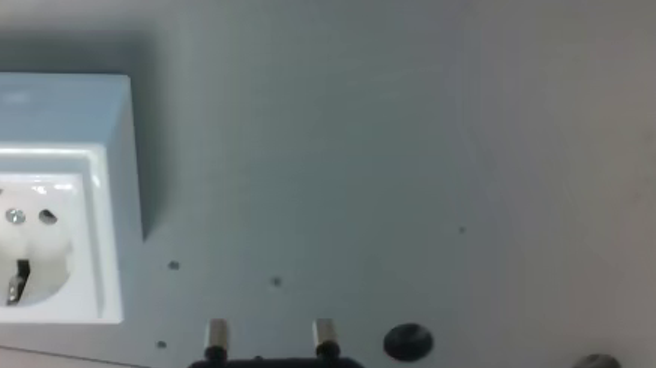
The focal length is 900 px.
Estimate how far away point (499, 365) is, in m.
0.332
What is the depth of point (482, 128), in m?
0.281
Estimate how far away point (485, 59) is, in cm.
27.0
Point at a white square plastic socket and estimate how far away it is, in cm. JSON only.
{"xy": [8, 168], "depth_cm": 23.8}
